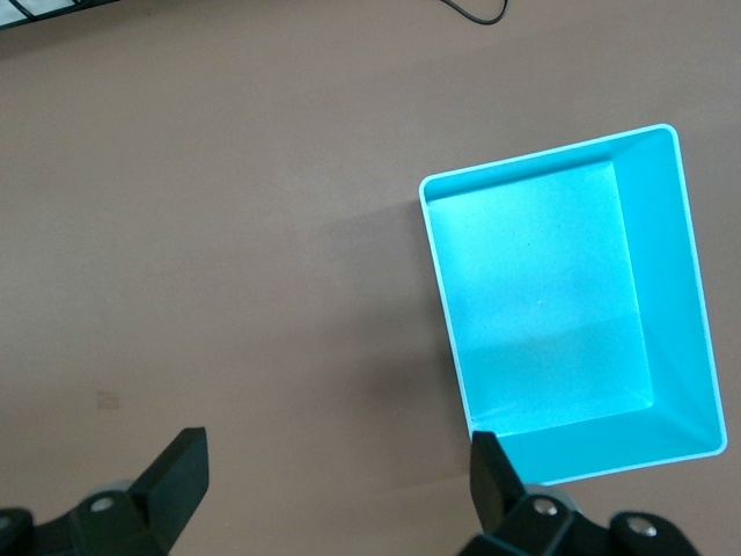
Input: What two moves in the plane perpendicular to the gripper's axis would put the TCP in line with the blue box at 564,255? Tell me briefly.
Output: Go 0.235 meters to the right and 0.047 meters up.
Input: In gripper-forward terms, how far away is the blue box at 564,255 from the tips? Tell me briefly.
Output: About 0.359 meters along the axis.
